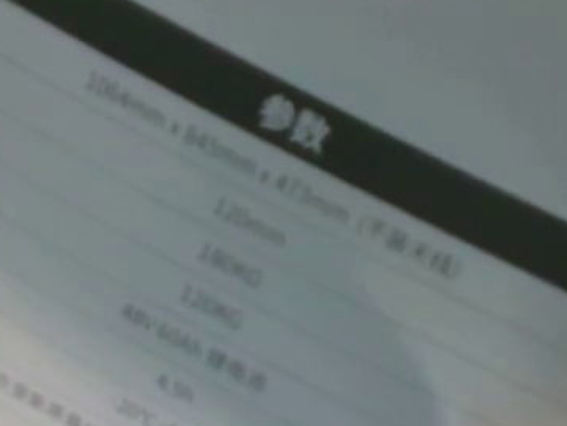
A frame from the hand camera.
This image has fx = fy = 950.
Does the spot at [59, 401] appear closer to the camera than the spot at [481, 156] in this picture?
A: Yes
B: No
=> B
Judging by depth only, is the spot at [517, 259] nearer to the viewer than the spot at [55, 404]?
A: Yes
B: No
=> A
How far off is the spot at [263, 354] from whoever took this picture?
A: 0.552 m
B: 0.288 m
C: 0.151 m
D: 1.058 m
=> C
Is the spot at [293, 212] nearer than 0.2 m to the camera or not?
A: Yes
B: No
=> A
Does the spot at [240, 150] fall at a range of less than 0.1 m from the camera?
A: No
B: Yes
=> A
